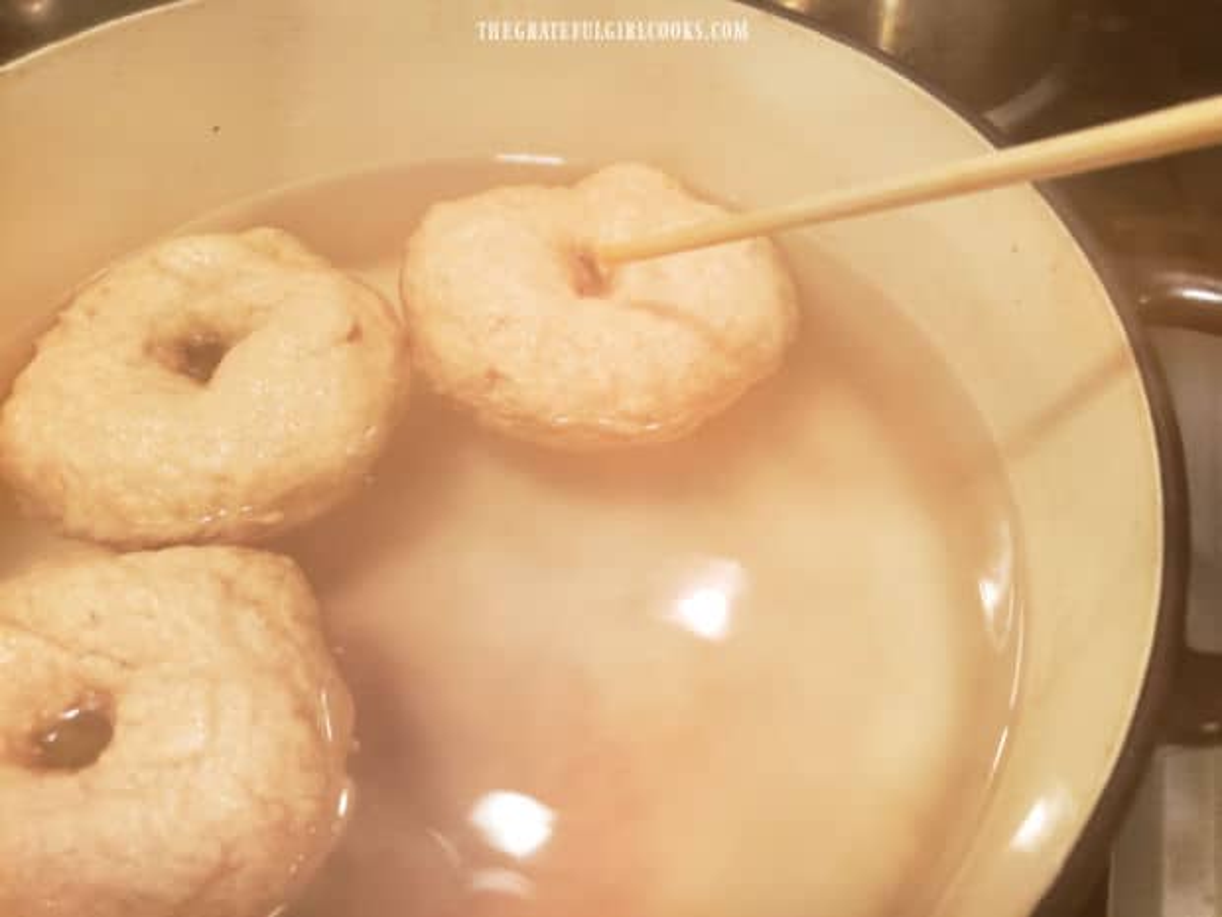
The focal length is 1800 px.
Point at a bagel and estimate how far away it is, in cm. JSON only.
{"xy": [590, 318], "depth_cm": 44.4}
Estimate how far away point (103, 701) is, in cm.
41.3
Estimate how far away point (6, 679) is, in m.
0.401
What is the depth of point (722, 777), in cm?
43.4
